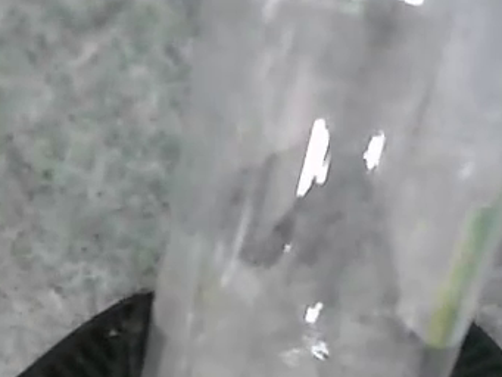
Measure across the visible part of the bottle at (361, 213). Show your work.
Physical span ≈ 5.2 cm
Opposite edges: (177, 182), (499, 237)
Span in the image = √((499 − 177)² + (237 − 182)²) = 327 px
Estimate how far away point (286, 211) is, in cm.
9.9
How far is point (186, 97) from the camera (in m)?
0.102
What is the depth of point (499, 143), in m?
0.096
